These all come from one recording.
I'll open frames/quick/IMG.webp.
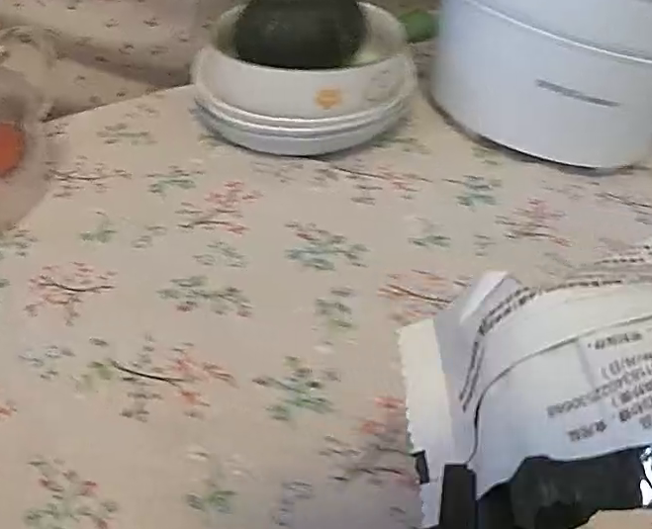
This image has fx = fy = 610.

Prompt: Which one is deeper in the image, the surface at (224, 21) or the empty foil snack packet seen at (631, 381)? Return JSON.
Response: {"estimate": "surface at (224, 21)"}

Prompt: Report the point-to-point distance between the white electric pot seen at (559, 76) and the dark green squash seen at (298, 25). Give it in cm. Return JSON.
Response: {"estimate_cm": 19.0}

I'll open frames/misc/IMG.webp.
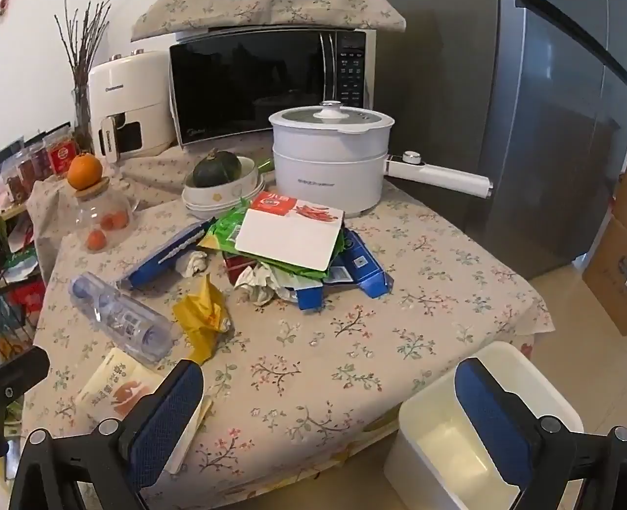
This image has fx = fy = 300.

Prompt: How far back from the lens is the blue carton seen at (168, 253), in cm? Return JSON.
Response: {"estimate_cm": 40.1}

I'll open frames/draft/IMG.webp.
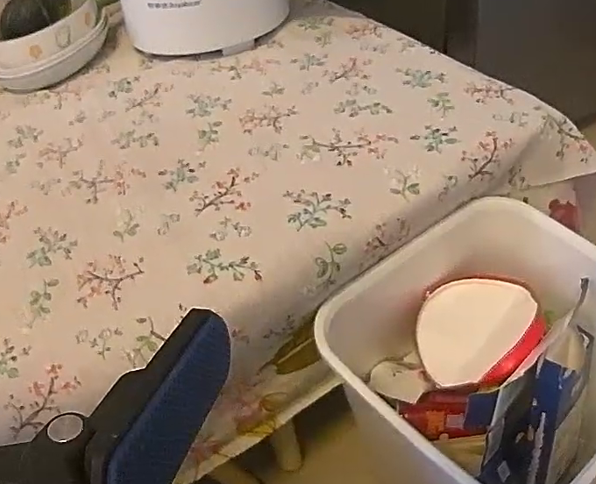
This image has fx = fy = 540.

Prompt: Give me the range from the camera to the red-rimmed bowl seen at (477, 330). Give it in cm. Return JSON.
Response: {"estimate_cm": 44.2}

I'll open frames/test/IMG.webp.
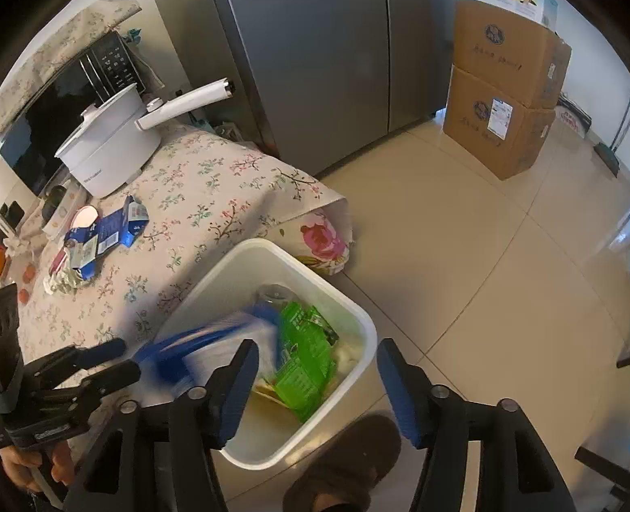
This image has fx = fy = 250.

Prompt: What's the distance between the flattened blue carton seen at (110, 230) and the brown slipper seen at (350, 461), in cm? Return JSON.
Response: {"estimate_cm": 59.2}

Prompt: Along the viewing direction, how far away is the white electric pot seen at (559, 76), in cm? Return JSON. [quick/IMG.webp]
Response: {"estimate_cm": 40.4}

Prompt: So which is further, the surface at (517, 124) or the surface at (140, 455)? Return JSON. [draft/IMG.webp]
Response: {"estimate": "surface at (517, 124)"}

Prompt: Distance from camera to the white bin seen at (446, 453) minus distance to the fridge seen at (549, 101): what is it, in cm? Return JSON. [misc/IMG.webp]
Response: {"estimate_cm": -9.3}

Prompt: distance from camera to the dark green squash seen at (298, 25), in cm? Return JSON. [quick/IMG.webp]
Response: {"estimate_cm": 40.5}

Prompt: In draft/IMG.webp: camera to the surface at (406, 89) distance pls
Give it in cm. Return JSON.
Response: {"estimate_cm": 50.7}

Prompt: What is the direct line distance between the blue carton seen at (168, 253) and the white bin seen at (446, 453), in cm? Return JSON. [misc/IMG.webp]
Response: {"estimate_cm": 50.4}

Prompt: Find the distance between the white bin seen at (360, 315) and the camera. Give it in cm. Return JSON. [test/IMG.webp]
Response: {"estimate_cm": 25.5}

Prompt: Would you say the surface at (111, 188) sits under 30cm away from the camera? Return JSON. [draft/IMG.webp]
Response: {"estimate": false}

